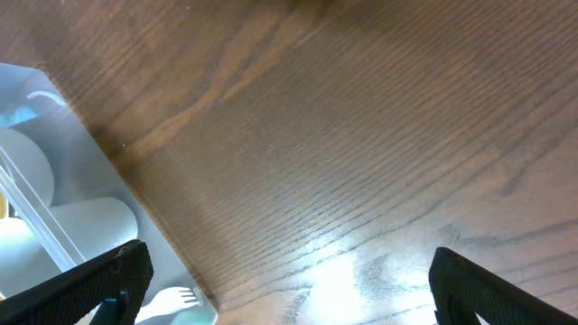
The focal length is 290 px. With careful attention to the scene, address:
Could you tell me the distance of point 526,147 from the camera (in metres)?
0.207

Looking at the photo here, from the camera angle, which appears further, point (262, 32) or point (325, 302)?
point (325, 302)

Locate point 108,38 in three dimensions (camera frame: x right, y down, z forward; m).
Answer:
(-0.154, -0.107, 0.252)

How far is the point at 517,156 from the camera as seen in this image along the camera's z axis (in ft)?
0.689

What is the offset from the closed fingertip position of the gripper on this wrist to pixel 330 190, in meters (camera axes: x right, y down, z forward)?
(0.036, -0.010, 0.148)

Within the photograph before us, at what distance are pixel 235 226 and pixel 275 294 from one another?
75mm

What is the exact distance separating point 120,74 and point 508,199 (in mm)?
333

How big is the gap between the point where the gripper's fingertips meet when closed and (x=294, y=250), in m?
0.171

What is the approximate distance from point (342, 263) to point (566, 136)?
0.614 feet

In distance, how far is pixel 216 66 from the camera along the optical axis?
0.239 m

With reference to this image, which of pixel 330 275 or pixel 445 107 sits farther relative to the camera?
pixel 330 275

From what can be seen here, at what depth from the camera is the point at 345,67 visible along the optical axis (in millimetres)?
221

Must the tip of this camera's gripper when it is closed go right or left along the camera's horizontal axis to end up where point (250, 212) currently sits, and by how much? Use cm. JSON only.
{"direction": "left", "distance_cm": 3.2}

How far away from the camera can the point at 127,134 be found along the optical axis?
0.269 metres

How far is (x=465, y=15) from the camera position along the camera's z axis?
199mm

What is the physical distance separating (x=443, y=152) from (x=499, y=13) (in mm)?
99

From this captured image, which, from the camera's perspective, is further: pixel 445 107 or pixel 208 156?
pixel 208 156

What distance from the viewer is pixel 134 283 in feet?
0.286

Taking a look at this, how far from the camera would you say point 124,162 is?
27.5cm

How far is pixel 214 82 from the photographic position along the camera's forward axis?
0.242m

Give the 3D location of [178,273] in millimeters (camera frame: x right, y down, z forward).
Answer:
(-106, 111, 286)

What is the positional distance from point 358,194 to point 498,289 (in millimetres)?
172

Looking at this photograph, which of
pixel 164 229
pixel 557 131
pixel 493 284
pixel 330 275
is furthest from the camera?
pixel 164 229

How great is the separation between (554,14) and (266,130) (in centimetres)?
21.0

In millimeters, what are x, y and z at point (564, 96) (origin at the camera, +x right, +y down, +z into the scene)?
(189, -44, 197)

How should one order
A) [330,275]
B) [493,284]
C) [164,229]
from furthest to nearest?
1. [164,229]
2. [330,275]
3. [493,284]

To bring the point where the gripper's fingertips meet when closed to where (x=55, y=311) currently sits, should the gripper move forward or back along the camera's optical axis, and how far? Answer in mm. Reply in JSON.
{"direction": "back", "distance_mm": 34}
